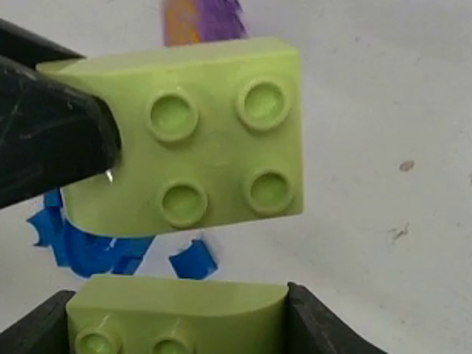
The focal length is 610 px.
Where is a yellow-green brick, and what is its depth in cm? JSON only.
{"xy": [194, 143], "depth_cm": 10.6}
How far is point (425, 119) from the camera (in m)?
0.239
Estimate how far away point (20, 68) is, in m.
0.099
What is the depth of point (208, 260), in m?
0.275
